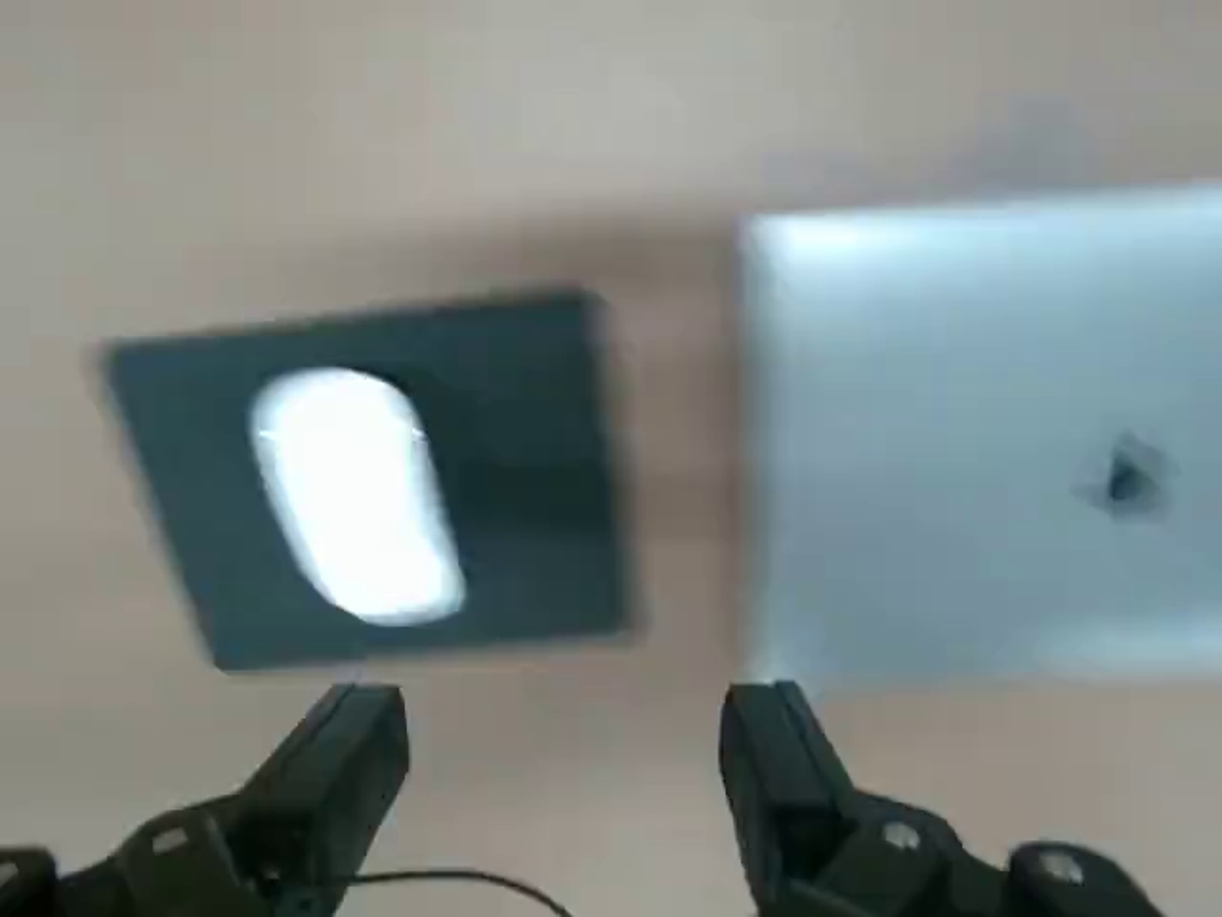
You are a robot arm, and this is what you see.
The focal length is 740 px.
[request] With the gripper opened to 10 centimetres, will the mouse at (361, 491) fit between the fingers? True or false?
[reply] True.
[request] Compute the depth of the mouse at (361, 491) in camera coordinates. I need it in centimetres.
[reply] Approx. 29.9 centimetres.
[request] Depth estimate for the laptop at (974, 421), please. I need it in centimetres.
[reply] Approx. 29.7 centimetres.
